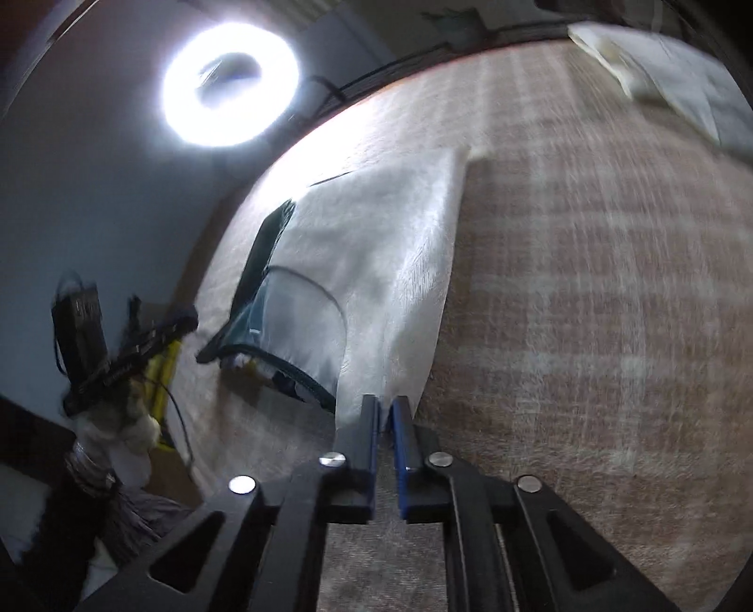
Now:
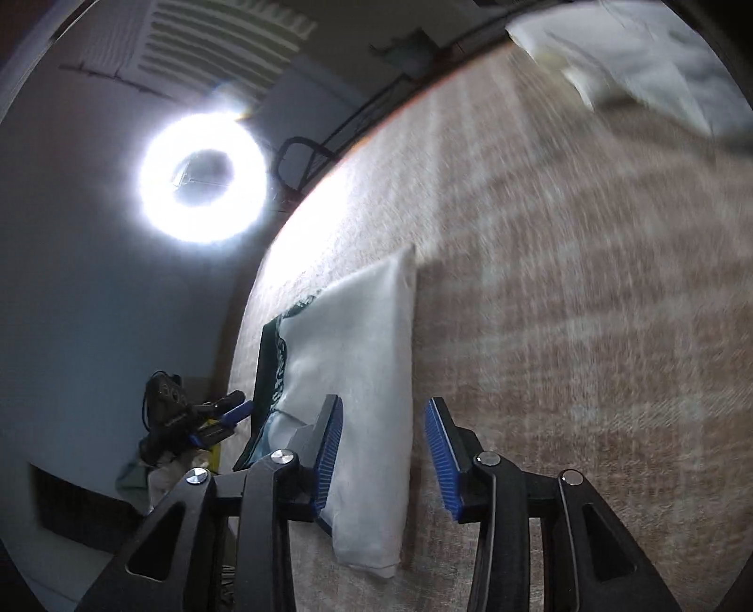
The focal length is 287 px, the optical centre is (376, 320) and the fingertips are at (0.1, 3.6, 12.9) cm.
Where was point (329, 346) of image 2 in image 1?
[355, 210]
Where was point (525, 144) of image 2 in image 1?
[572, 104]
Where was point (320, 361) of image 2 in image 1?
[340, 222]
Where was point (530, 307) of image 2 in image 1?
[574, 199]
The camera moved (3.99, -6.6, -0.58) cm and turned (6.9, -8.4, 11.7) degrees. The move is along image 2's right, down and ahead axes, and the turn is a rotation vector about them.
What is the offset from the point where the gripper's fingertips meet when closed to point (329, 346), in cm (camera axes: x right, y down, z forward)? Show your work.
In image 1: (355, 210)
Lens distortion: small
Corrected for the turn = (355, 210) rotated by (-6.9, 8.4, -11.7) degrees = (379, 250)
Disparity in y = 250 - 346 = -96 px
Pixels from centre = 250 - 320 = -70 px
Depth = (focal length · move down - pixels from centre · move ahead) / disparity = (287 · (-6.6) - (-70) · (-0.58)) / (-96) = (-1894.2 - 40.6) / (-96) = -1934.8 / (-96) = 20.2 cm
Right of the camera = (x - centre x) · depth / focal length = (329 - 376) · 20.2 / 287 = -3.3 cm
Down from the camera = (y - centre y) · depth / focal length = (346 - 320) · 20.2 / 287 = 1.8 cm
Offset = (right, down, depth) - fingertips = (-3.3, 1.8, 20.2) - (0.1, 3.6, 12.9) = (-3.4, -1.8, 7.3) cm
Between the fingers? no
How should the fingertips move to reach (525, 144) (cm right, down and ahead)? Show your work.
In image 1: (572, 104)
Lens distortion: too large to triangulate
Estimated depth ≈ 13.5 cm
Right of the camera ≈ 9.2 cm
Down from the camera ≈ -10.9 cm
Offset = (right, down, depth) - fingertips = (9.2, -10.9, 13.5) - (0.1, 3.6, 12.9) = (9.1, -14.5, 0.6) cm
Between the fingers? no
